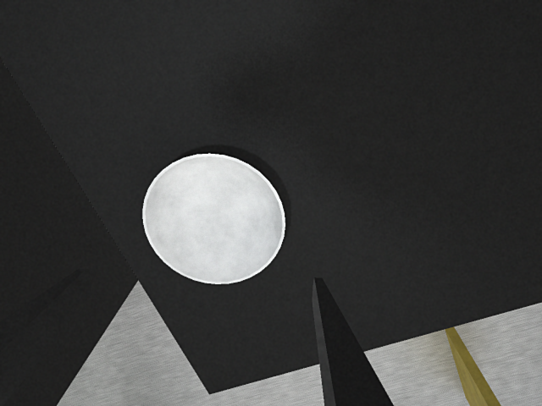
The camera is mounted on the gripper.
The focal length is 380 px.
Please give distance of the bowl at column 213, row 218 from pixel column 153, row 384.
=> approximately 160.5 centimetres
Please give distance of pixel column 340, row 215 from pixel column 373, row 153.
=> approximately 8.5 centimetres
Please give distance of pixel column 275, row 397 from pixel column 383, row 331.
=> approximately 143.9 centimetres
